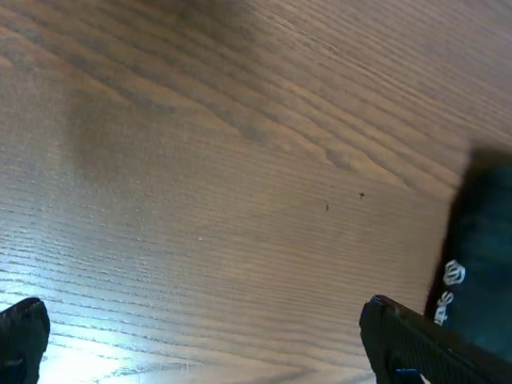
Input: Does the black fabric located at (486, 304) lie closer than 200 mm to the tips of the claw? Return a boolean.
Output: False
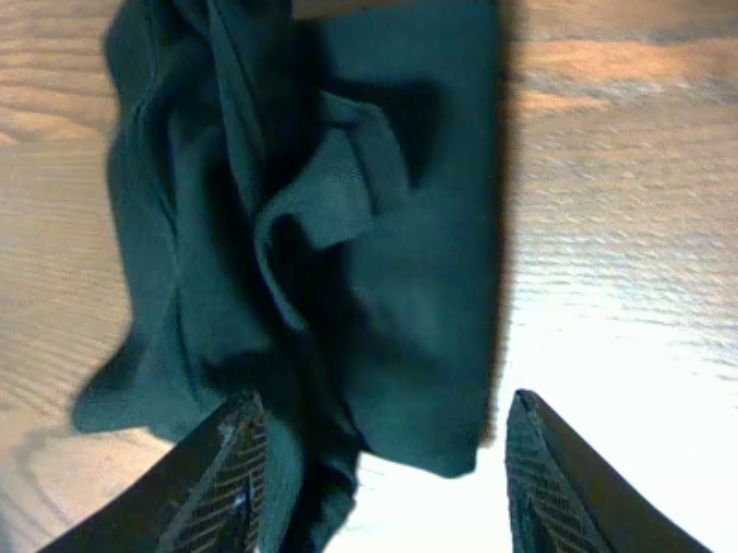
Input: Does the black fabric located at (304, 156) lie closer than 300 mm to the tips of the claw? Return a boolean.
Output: True
